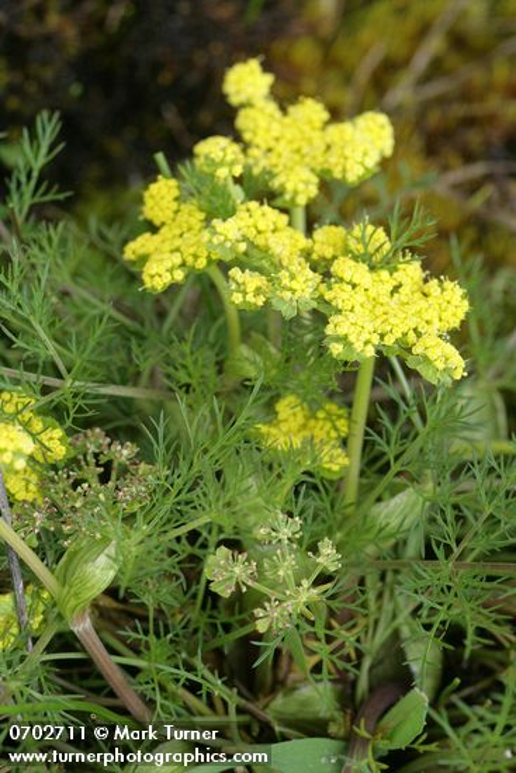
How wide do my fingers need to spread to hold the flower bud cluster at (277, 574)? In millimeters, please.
31 mm

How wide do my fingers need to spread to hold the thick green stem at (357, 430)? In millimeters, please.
4 mm

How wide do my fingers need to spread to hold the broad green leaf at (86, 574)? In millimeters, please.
13 mm

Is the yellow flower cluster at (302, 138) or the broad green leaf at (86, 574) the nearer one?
the broad green leaf

